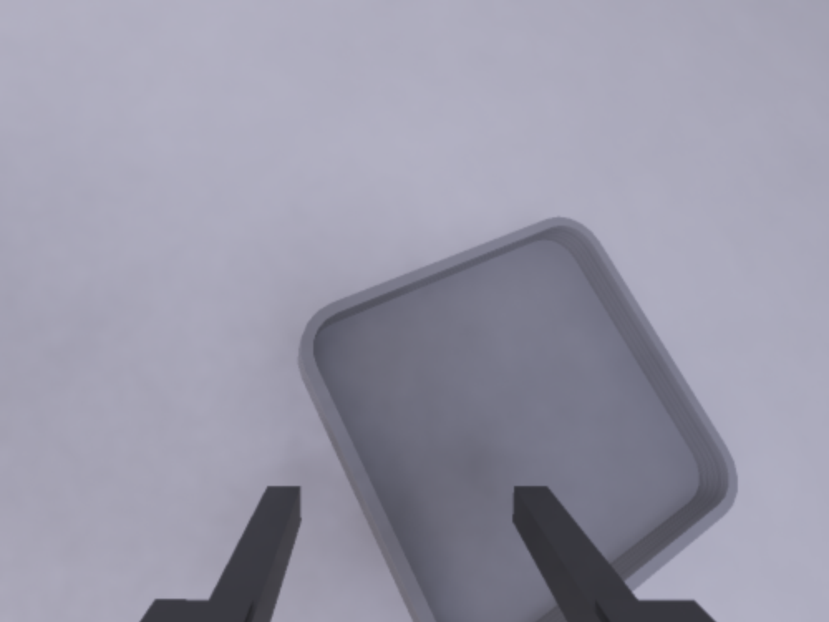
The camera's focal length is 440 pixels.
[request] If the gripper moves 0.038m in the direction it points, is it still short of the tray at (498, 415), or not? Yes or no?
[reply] Yes
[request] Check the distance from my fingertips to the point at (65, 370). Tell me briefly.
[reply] The point at (65, 370) lies roughly 0.162m from the fingertips.
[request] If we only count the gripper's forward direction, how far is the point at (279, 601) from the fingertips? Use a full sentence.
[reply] The point at (279, 601) lies ahead of the gripper tips, along the gripper axis, by 0.032m.
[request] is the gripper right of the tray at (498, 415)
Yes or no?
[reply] No
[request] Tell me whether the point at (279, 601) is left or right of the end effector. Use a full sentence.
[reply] To line up with the point at (279, 601), the gripper must shift left.
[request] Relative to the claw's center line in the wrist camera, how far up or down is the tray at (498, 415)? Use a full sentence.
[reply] In the gripper frame, the vertical correction needed to align with the tray at (498, 415) is 0.003m up.
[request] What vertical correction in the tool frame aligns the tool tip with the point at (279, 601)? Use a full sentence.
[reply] On the wrist cam picture, the point at (279, 601) is away from where the fingers aim, vertically, by 0.063m down.
